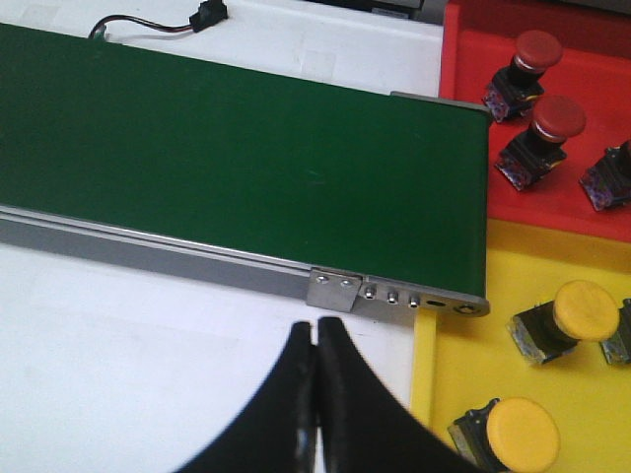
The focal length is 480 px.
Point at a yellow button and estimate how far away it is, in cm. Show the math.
Position in the image: (523, 433)
Edges: (487, 435), (558, 435)
Size in pixels = 558 − 487 = 71 px
Actual size ≈ 3.7 cm
Distance = focal length × actual size / size in pixels = 480 × 3.7 / 71 = 25.0 cm
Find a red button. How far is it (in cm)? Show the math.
Position in the image: (539, 49)
Edges: (517, 49), (562, 49)
Size in pixels = 562 − 517 = 45 px
Actual size ≈ 3.5 cm
Distance = focal length × actual size / size in pixels = 480 × 3.5 / 45 = 37.3 cm
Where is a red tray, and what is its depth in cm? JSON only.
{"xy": [593, 74], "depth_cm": 48.4}
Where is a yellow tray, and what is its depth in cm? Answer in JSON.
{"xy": [469, 364], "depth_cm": 34.6}
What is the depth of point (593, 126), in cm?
45.4
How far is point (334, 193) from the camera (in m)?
0.33
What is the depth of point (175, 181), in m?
0.33
